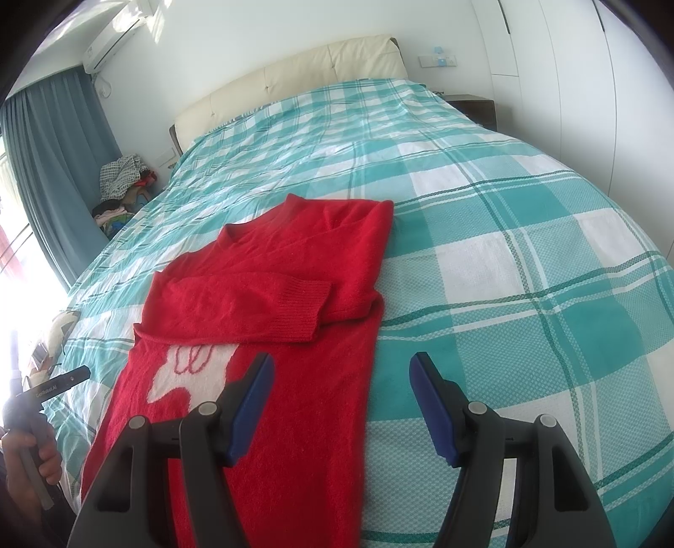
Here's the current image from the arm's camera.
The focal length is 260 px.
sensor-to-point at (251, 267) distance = 32 cm
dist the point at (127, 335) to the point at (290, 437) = 38 cm
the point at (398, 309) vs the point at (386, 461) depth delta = 9 cm
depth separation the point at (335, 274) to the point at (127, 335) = 8 cm
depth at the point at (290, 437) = 15 cm
